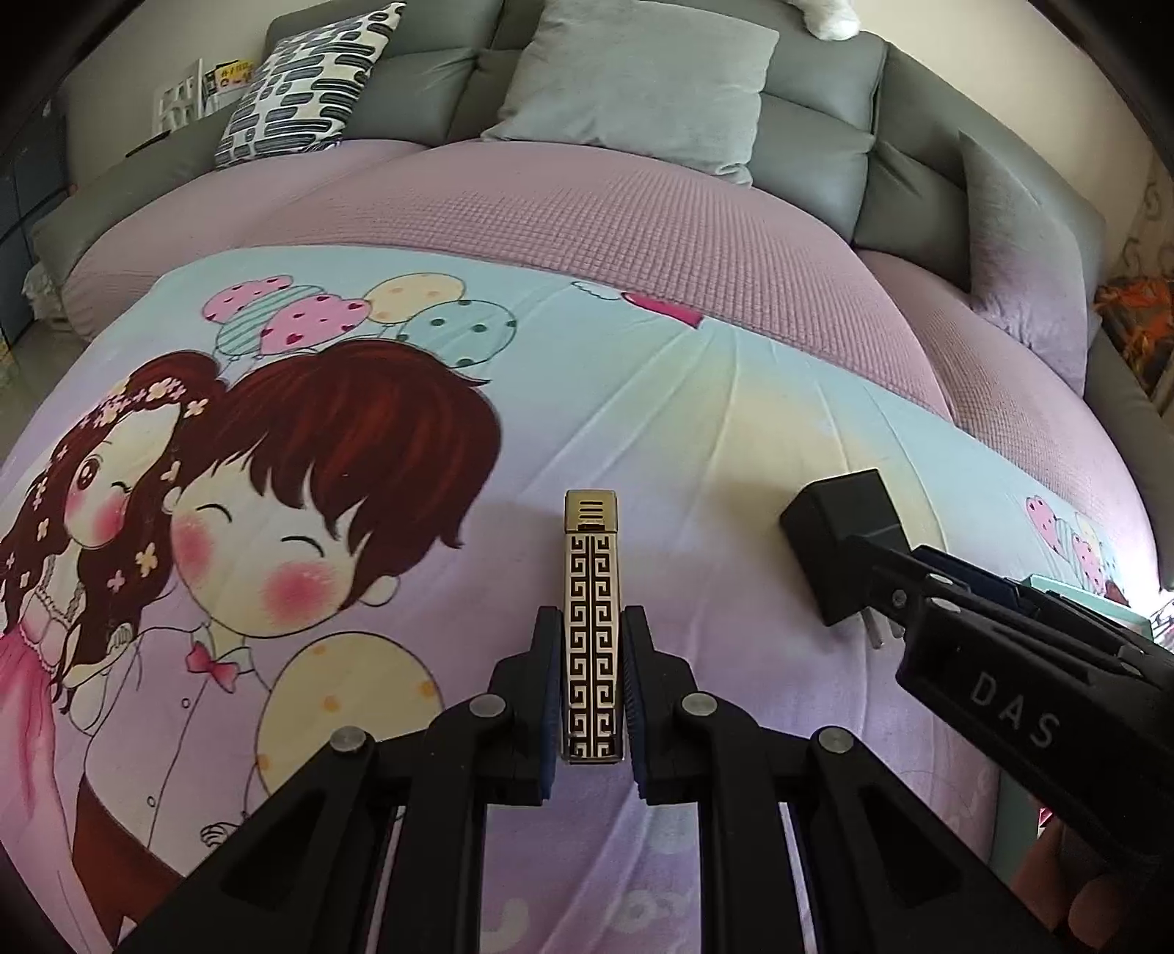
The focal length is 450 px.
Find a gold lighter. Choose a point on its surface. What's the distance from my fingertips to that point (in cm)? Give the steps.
Where the fingertips would meet: at (584, 622), depth ~ 13.1 cm
Gold lighter: at (593, 690), depth ~ 10.3 cm
Ahead = object depth - fingertip depth = 10.3 - 13.1 = -2.8 cm
Right of the fingertips ~ 0.2 cm
Down from the fingertips ~ 1.0 cm
Straight-line distance = sqrt(ahead**2 + right**2 + down**2) = sqrt((-2.8)**2 + 0.2**2 + 1.0**2) = 3.0 cm
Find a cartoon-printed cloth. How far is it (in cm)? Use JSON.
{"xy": [283, 511], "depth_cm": 13.7}
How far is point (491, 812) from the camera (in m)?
0.102
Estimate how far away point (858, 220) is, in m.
0.596
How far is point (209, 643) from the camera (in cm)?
11.0
